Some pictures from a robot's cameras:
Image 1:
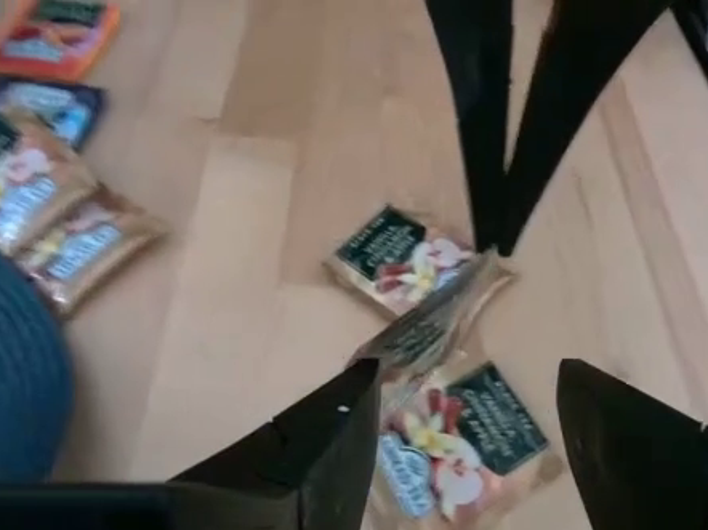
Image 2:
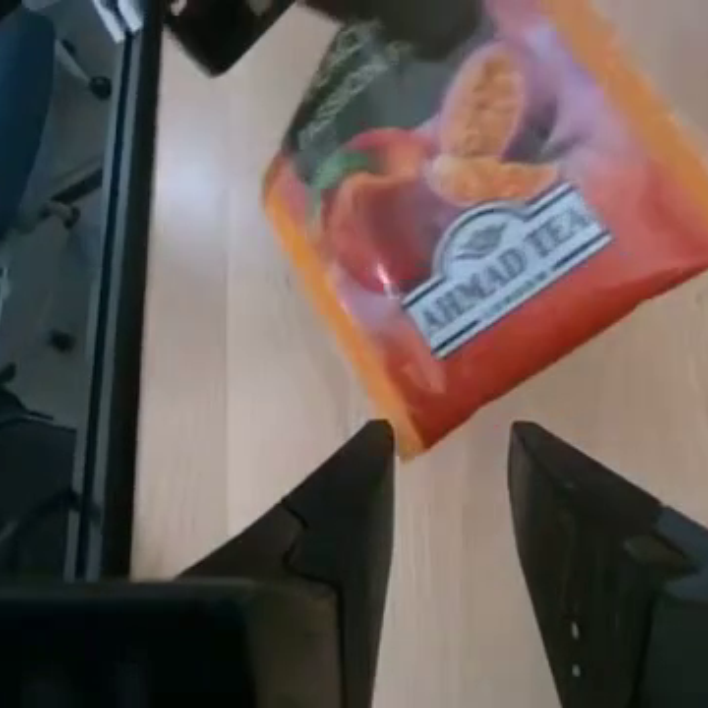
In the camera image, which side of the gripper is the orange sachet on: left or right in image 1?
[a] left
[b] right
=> [a]
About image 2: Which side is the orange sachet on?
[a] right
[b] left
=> [a]
